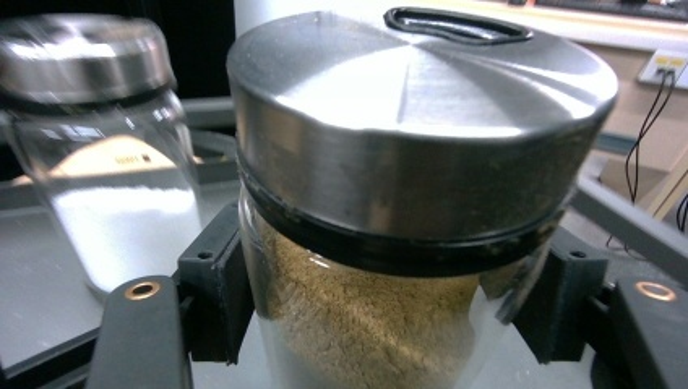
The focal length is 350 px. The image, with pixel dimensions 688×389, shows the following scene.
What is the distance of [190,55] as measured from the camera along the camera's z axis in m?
1.343

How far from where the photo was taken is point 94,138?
137 mm

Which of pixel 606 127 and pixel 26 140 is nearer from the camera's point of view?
pixel 26 140

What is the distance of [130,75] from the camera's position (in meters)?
0.134

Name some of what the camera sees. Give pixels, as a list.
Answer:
- domed steel lid [406,243]

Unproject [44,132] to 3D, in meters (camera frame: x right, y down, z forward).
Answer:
(-0.113, -0.024, 0.132)

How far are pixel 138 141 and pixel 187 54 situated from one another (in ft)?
4.577

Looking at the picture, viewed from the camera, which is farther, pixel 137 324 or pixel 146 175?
pixel 146 175

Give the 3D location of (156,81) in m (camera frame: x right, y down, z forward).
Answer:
(-0.076, -0.046, 0.143)

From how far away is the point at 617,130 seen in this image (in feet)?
3.885

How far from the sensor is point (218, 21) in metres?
1.307

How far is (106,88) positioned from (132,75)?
1.0cm

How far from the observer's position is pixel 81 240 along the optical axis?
16.3cm

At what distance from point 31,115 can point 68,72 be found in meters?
0.024

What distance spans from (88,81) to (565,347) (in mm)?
168

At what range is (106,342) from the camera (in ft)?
0.193

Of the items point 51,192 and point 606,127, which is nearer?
point 51,192

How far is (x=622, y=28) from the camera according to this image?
1.061 m
